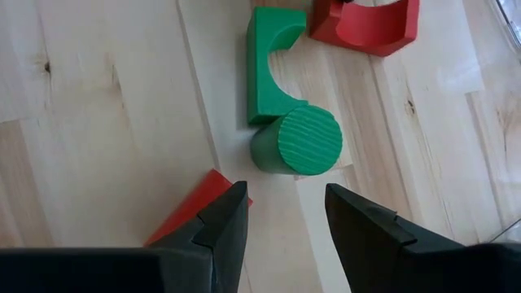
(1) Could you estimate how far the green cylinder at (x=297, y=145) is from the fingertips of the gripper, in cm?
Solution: The gap is 2.0 cm.
